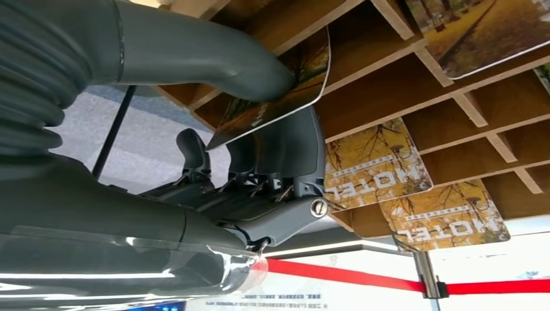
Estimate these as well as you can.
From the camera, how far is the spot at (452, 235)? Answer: 18.4 cm
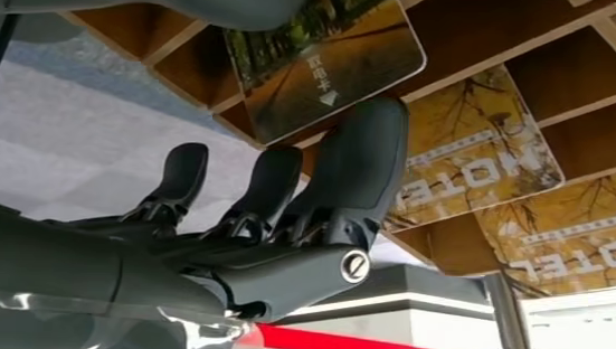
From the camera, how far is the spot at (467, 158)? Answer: 16.1 cm
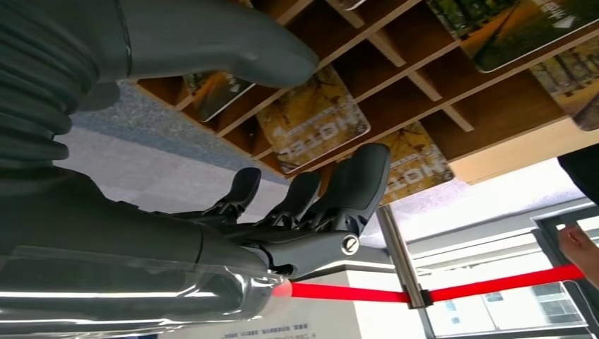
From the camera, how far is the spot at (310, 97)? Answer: 18.4 cm
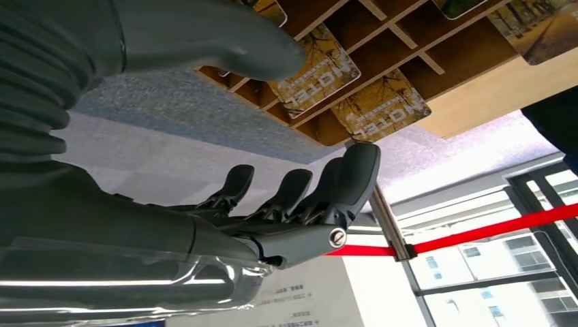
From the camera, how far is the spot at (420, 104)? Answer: 22.8 cm
